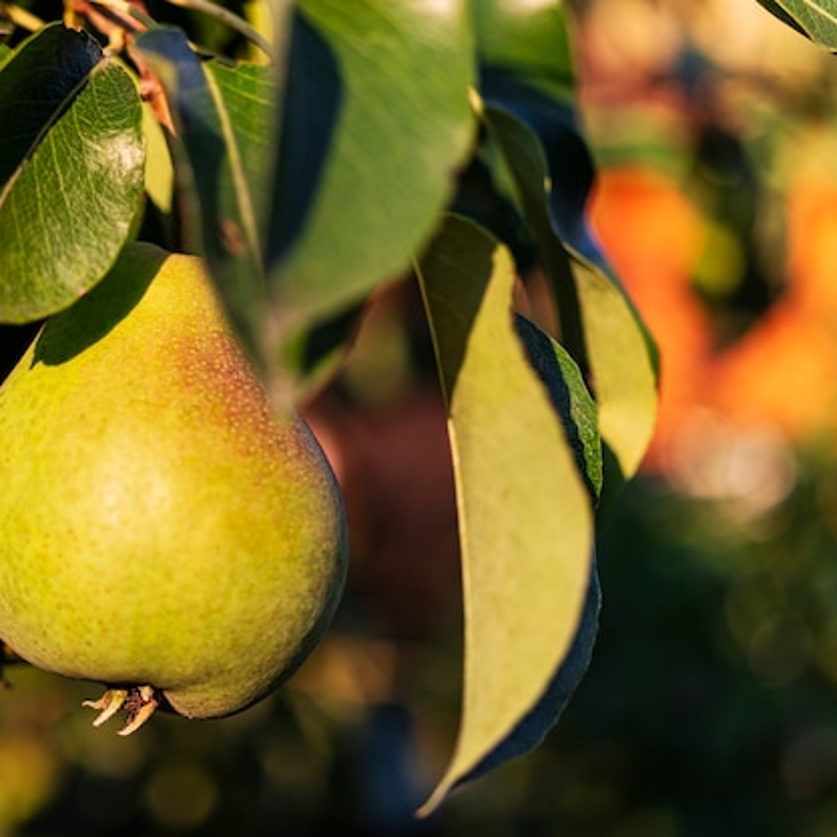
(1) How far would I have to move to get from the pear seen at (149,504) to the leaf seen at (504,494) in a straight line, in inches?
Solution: 2.6
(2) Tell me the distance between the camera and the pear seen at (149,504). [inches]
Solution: 17.2
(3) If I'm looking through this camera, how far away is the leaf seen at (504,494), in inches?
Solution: 16.3
